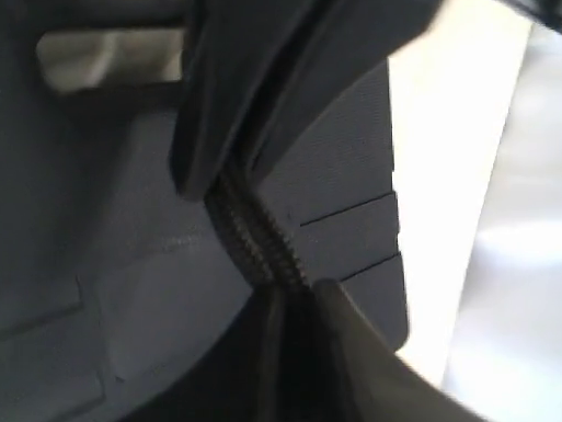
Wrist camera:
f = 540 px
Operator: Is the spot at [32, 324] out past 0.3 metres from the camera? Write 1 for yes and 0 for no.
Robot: 0
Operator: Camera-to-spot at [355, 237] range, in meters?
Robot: 0.301 metres
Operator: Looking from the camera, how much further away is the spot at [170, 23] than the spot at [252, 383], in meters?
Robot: 0.172 metres
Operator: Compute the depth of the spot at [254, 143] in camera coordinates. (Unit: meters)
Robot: 0.138 metres
